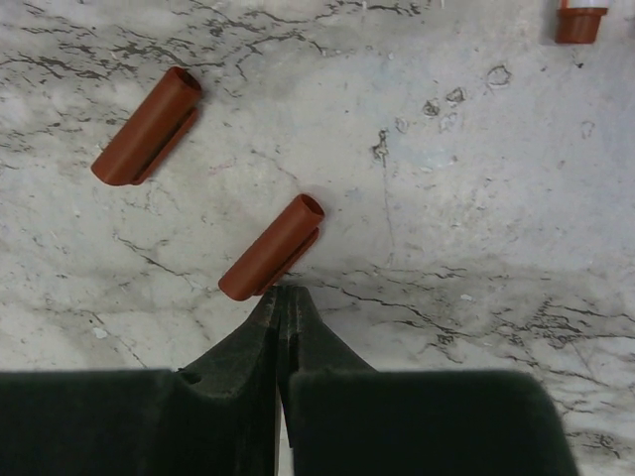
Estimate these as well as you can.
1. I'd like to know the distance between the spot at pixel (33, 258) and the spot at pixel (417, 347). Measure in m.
0.147
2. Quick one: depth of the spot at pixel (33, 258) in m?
0.159
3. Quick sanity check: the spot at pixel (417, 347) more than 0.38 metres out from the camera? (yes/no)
no
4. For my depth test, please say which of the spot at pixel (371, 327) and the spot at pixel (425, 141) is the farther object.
spot at pixel (371, 327)
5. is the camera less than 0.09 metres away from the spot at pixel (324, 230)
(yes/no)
no
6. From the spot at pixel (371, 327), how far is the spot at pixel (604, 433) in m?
0.096
